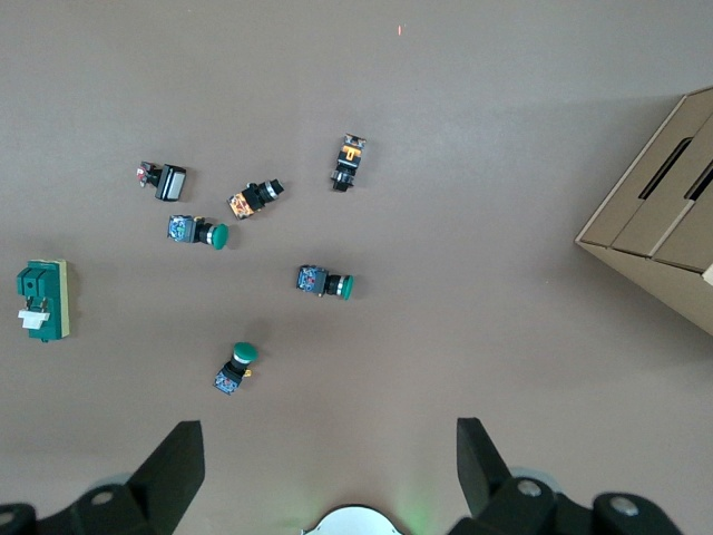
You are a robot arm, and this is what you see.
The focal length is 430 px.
Q: Along the viewing direction, how far away is point (486, 203)? Measure in cm.
A: 62.1 centimeters
Q: What is the distance between the camera and point (41, 172)? Measure in cm.
A: 63.6 centimeters
Q: Give me the depth of point (308, 175). Measure in cm.
A: 62.3 centimeters
Q: For this image, determine the depth of point (292, 202). Measure in cm.
A: 63.1 centimeters
Q: Please report the distance between the lens and point (656, 464). Measure in cm.
A: 68.5 centimeters
Q: Tell me: point (410, 498) or point (564, 516), which is nearer the camera?
A: point (564, 516)
